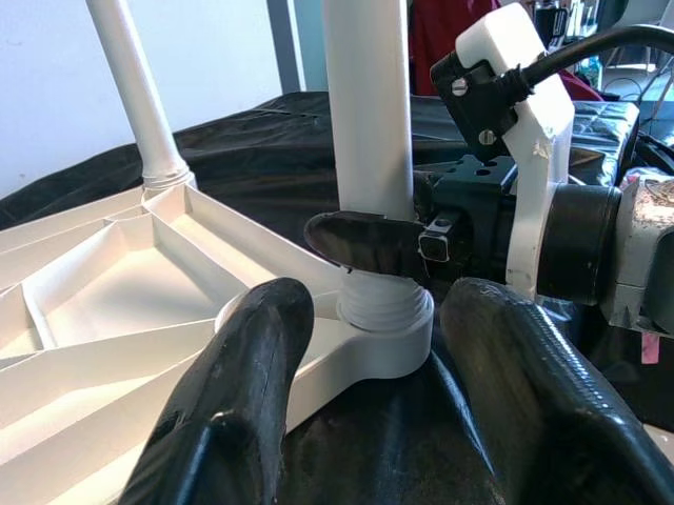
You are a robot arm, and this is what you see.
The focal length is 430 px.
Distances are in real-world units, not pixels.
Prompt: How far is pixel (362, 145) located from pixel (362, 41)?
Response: My estimate is 42 mm.

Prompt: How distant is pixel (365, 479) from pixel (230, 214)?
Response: Close to 252 mm.

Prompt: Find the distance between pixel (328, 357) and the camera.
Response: Its depth is about 217 mm.

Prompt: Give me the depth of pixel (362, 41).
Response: 171 mm.

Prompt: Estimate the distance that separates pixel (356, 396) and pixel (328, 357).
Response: Somewhere around 30 mm.

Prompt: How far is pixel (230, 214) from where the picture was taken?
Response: Roughly 374 mm.

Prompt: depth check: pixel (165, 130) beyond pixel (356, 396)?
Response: yes

